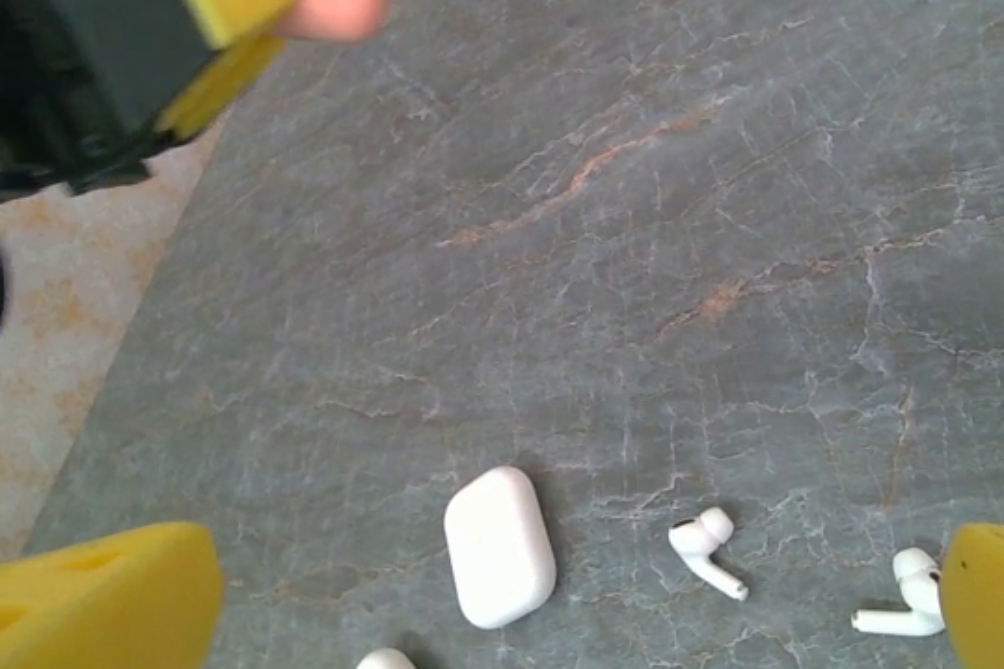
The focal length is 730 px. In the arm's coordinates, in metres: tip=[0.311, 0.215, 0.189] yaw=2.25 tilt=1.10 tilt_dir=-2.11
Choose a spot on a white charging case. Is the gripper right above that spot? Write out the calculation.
White charging case: pixel (498, 539)
Spot straight below the gripper: (906, 644)
Gap right in the image ~ -0.142 m
Gap up in the image ~ 0.044 m
Image right, in the arm's axes = (cos(yaw), sin(yaw)) = (cos(2.25), sin(2.25)) = (-0.628, 0.778)
Image up, in the arm's axes = (-sin(yaw), cos(yaw)) = (-0.778, -0.628)
Move = gap right * image right + gap up * image up = -0.142 * (-0.628, 0.778) + 0.044 * (-0.778, -0.628) = (0.055, -0.138) m
Goal = tip + move = (0.311, 0.215) + (0.055, -0.138) = (0.366, 0.077) m
Distance to move = sqrt(0.055**2 + (-0.138)**2) = 0.149 m
Lined up (within 0.02 m)? 0.149 >= 0.02, so no
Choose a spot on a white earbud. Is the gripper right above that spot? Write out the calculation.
White earbud: pixel (695, 539)
Spot straight below the gripper: (906, 644)
Gap right in the image ~ -0.059 m
Gap up in the image ~ 0.035 m
Image right, in the arm's axes = (cos(yaw), sin(yaw)) = (cos(2.25), sin(2.25)) = (-0.628, 0.778)
Image up, in the arm's axes = (-sin(yaw), cos(yaw)) = (-0.778, -0.628)
Move = gap right * image right + gap up * image up = -0.059 * (-0.628, 0.778) + 0.035 * (-0.778, -0.628) = (0.010, -0.068) m
Goal = tip + move = (0.311, 0.215) + (0.010, -0.068) = (0.321, 0.147) m
Distance to move = sqrt(0.010**2 + (-0.068)**2) = 0.069 m
Lined up (within 0.02 m)? 0.069 >= 0.02, so no
